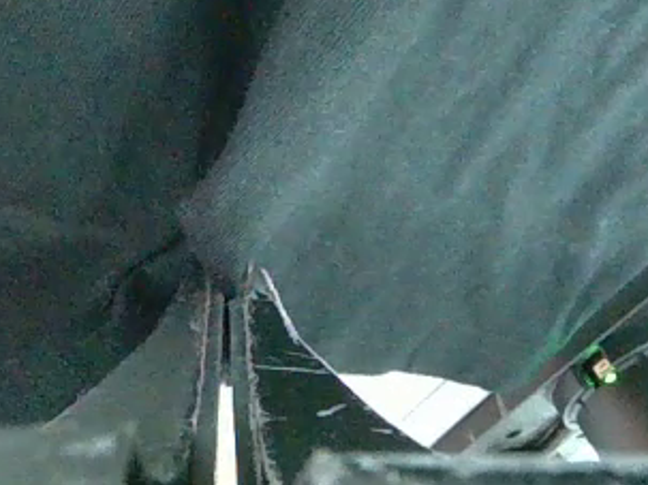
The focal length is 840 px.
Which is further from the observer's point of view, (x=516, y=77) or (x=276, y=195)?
(x=516, y=77)

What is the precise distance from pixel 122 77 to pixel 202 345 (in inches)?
2.13

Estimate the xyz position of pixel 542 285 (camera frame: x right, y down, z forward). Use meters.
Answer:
(0.058, 0.011, 0.234)

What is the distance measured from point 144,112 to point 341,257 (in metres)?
0.066

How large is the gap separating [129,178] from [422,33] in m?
0.059

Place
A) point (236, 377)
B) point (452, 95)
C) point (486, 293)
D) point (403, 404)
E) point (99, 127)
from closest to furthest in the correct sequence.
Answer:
point (236, 377) → point (99, 127) → point (452, 95) → point (486, 293) → point (403, 404)

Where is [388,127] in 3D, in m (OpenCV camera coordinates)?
(0.012, -0.023, 0.165)

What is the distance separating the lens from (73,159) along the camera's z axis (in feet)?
0.470

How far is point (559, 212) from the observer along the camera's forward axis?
8.40 inches

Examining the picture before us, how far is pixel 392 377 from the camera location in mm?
273

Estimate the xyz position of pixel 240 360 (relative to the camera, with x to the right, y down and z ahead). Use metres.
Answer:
(-0.010, 0.014, 0.101)

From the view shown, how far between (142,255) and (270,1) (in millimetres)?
59

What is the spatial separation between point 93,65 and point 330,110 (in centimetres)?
4.0

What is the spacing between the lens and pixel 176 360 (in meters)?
0.099

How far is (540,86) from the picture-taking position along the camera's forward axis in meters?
0.176

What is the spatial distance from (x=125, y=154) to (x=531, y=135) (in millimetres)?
91

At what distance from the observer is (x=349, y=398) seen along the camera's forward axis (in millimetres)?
91

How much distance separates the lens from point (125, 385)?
0.091 m

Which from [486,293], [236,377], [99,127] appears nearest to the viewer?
[236,377]

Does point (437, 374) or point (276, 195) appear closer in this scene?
point (276, 195)

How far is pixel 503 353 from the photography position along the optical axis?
25.4cm

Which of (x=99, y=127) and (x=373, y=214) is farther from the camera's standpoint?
(x=373, y=214)

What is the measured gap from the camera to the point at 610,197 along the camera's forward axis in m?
0.215
